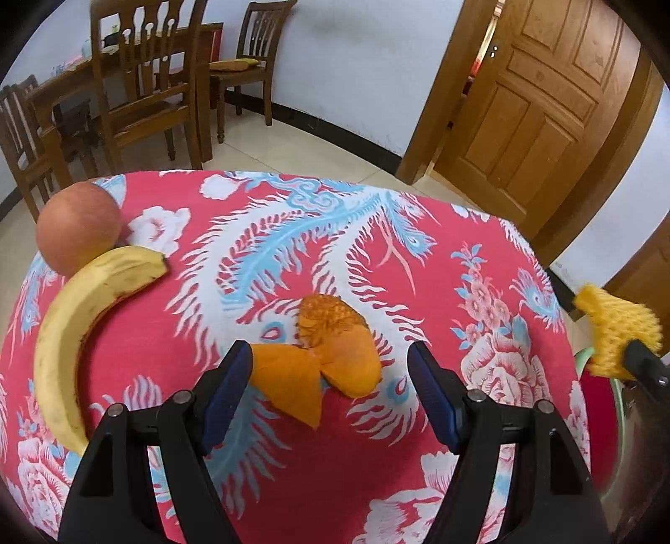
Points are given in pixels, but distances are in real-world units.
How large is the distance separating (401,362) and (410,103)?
1299 millimetres

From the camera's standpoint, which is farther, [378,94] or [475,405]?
[378,94]

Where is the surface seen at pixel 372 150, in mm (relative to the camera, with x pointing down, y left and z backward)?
(-718, -223, -1323)

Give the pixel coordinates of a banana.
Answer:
(79, 318)

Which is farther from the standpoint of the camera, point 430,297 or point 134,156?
point 134,156

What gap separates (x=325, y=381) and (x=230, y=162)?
1.327 m

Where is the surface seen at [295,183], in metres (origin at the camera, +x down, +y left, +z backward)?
(-0.090, 0.036, -0.233)

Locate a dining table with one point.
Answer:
[78, 78]

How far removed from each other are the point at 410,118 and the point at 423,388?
1.338 meters

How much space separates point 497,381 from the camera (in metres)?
0.153

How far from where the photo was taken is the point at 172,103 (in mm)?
664

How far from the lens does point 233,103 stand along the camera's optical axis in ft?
5.218

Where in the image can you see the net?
(617,331)

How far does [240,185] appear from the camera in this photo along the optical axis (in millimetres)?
217

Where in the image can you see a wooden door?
[540,96]

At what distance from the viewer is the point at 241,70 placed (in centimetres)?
102.1

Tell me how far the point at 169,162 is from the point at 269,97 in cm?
74.0

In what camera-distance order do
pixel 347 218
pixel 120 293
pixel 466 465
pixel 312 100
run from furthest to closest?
1. pixel 312 100
2. pixel 347 218
3. pixel 120 293
4. pixel 466 465

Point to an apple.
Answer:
(77, 228)

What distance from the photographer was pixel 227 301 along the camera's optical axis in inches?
5.93

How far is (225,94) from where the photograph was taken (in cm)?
150.1

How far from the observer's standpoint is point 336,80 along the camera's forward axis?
113.4 centimetres
